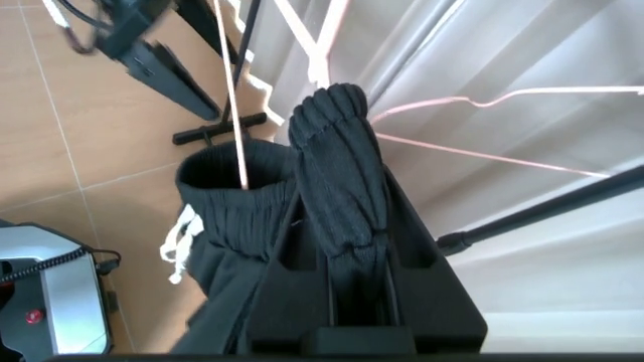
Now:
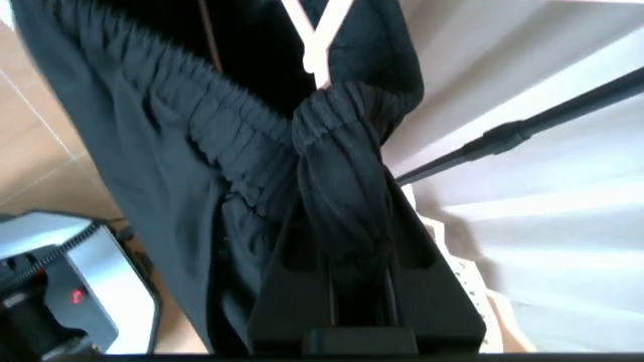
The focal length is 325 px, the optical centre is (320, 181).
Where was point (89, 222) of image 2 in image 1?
[77, 246]
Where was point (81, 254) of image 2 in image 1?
[56, 276]
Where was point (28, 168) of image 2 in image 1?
[37, 187]
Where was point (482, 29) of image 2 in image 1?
[453, 166]
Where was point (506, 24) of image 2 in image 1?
[470, 166]
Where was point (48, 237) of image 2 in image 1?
[32, 251]
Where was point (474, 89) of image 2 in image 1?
[444, 212]
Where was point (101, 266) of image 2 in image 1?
[70, 293]
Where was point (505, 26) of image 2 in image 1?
[469, 167]
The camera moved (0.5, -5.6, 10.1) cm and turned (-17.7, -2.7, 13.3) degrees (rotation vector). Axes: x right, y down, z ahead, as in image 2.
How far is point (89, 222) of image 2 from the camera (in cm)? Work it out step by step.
Same point in image 1: (77, 246)
Lens distortion: small
With the camera's turn undone = (77, 246) rotated by (17.7, 2.7, -13.3) degrees = (117, 194)
Parallax in x = 117 − 89 = 28 px
Pixels from centre = 117 − 320 = -203 px
Depth = (focal length × move right − pixels from centre × move ahead) ÷ parallax = (325 × 0.5 − (-203) × 10.1) ÷ 28 = (162.5 − (-2050.3)) ÷ 28 = 2212.8 ÷ 28 = 79.0 cm
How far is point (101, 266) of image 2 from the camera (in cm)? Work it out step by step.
Same point in image 1: (70, 293)
Lens distortion: small
With the camera's turn undone = (70, 293) rotated by (17.7, 2.7, -13.3) degrees = (129, 234)
Parallax in y = 234 − 266 = -32 px
Pixels from centre = 234 − 181 = 53 px
Depth = (focal length × move down − pixels from centre × move ahead) ÷ parallax = (325 × (-5.6) − 53 × 10.1) ÷ (-32) = (-1820 − 535.3) ÷ (-32) = -2355.3 ÷ (-32) = 73.6 cm
